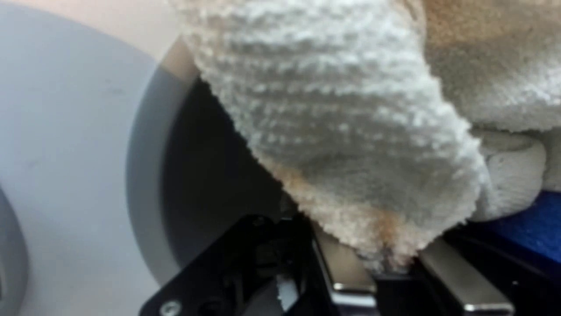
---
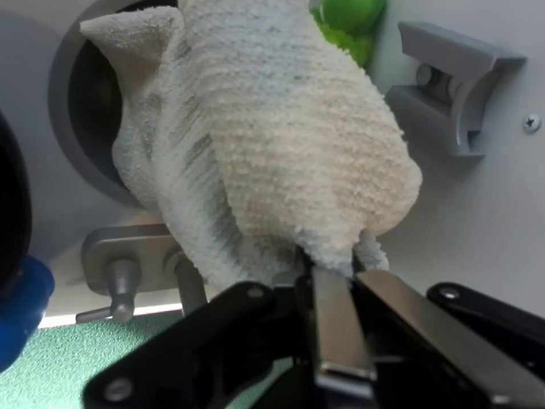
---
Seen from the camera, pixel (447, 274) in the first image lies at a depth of 8.2 cm.
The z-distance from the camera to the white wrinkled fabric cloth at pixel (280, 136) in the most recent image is 13.2 cm.
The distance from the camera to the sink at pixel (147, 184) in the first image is 10.6 cm.
